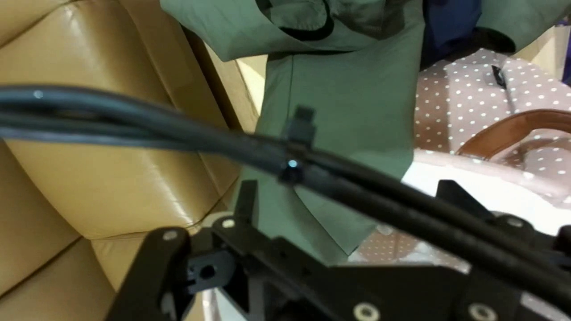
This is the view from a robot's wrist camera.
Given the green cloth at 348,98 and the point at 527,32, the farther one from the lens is the point at 527,32.
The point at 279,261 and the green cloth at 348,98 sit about 22 centimeters from each other.
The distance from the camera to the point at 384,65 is 29 centimeters.
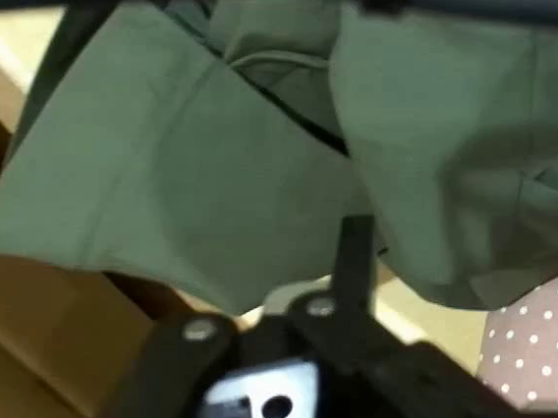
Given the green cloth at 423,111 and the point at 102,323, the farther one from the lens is the point at 102,323.
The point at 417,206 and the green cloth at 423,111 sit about 4 centimeters from each other.
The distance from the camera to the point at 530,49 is 22 centimeters.
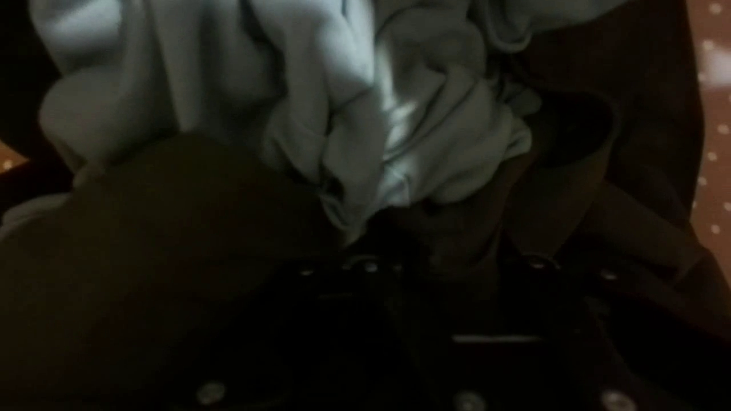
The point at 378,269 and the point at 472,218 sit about 3 centimeters from each other.
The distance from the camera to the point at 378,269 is 11 centimeters.
